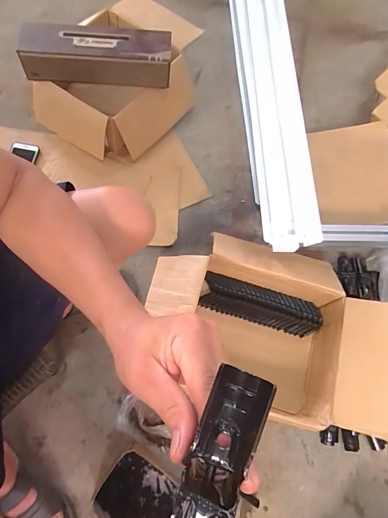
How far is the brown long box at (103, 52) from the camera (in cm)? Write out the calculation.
Endpoints: (16, 51), (171, 60)
True size ≈ 40.7 cm
Size in pixels = √((171 − 16)² + (60 − 51)²) = 155 px
Focal length ≈ 330 px
Depth = focal length × true size / size in pixels = 330 × 40.7 / 155 = 86.7 cm
